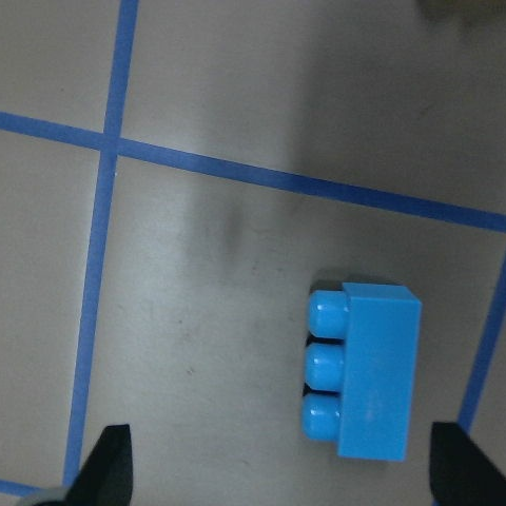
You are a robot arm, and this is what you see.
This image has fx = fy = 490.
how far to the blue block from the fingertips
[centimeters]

About 10.4 centimetres straight-line.

